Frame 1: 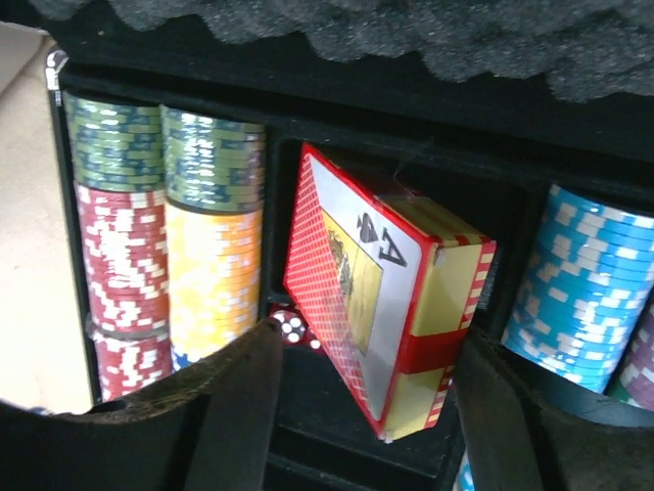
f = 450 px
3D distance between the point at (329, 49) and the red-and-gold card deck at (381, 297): 2.9 in
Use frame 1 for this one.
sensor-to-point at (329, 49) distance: 5.2 in
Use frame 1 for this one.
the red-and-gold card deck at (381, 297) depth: 4.9 in
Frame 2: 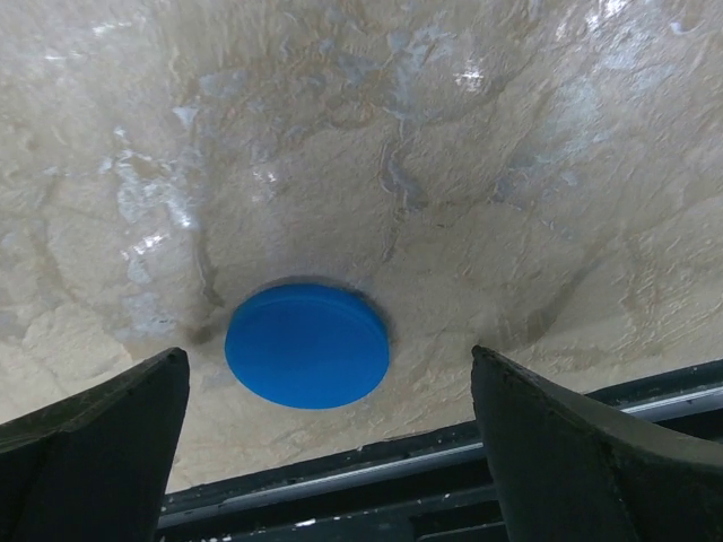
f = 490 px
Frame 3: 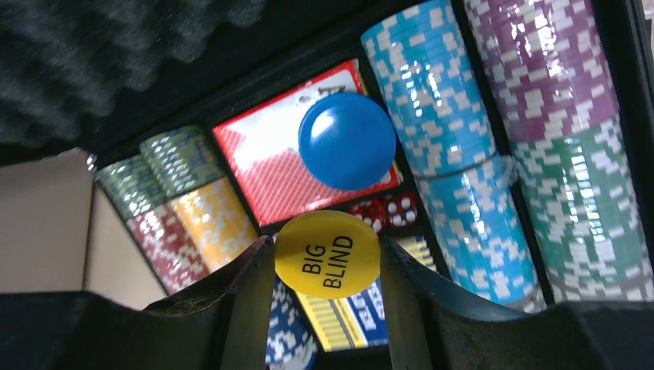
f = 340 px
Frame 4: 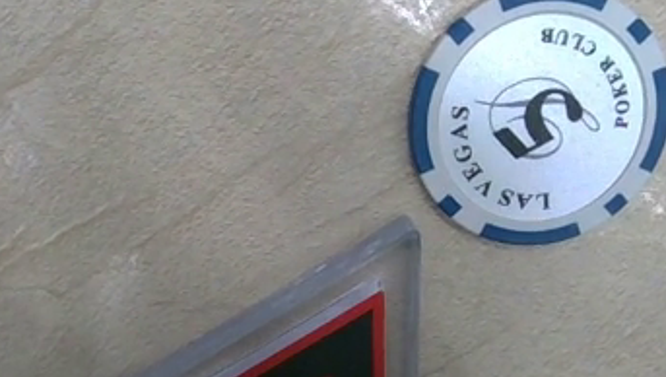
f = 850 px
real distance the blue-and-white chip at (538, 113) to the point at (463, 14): 0.7 in
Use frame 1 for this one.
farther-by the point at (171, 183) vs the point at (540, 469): 4.2 in
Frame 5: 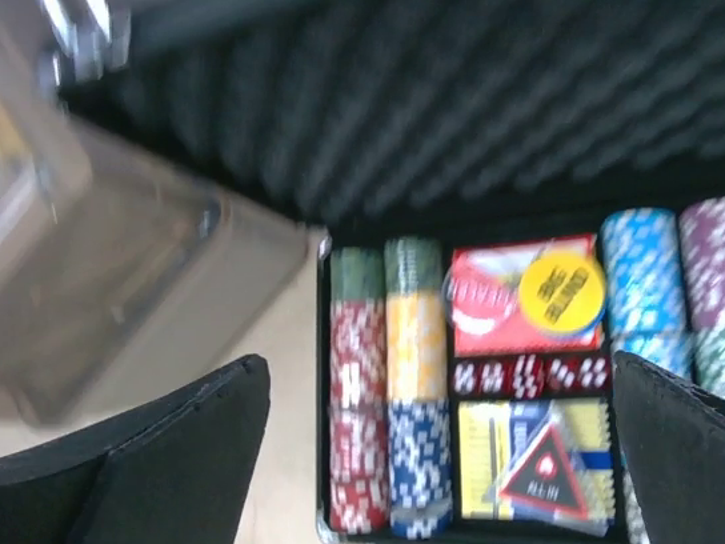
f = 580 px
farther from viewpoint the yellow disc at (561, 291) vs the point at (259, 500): the point at (259, 500)
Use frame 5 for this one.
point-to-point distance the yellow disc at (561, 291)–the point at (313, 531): 10.0 in
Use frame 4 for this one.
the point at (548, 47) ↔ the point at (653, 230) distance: 1.4 in
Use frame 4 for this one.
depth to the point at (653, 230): 5.6 in
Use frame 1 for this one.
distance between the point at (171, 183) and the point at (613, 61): 5.8 in
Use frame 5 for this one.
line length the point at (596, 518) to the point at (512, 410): 2.9 in
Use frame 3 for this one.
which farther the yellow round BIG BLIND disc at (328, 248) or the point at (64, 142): the point at (64, 142)
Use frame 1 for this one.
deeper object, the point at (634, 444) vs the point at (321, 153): the point at (321, 153)
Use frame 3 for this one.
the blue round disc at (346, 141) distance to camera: 6.5 in
